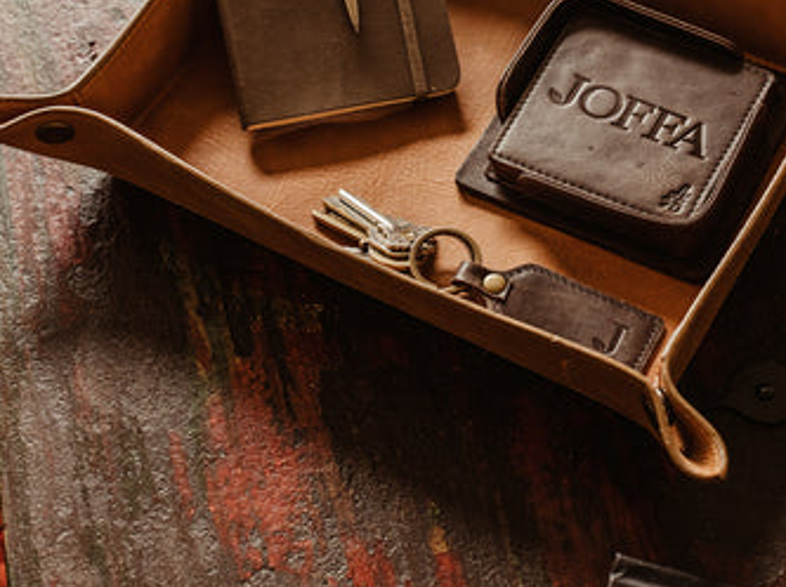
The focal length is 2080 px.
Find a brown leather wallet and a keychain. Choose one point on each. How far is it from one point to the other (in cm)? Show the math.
Brown leather wallet: pixel (636, 126), depth ≈ 82.2 cm
Keychain: pixel (501, 288), depth ≈ 80.0 cm
Gap in the image plane ≈ 8.1 cm
Depth gap = 82.2 − 80.0 = 2.2 cm
Total distance = √(gap in the image plane² + depth gap²) = √(8.1² + 2.2²) = 8.4 cm
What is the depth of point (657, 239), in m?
0.810
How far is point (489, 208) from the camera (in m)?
0.850
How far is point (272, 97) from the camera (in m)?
0.856
